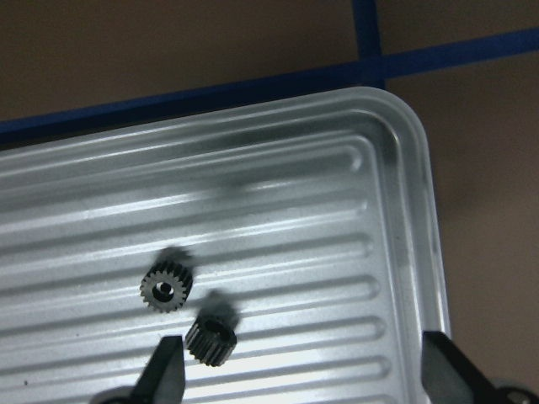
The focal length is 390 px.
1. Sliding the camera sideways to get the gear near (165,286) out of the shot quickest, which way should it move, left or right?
right
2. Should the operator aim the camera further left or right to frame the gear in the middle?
left
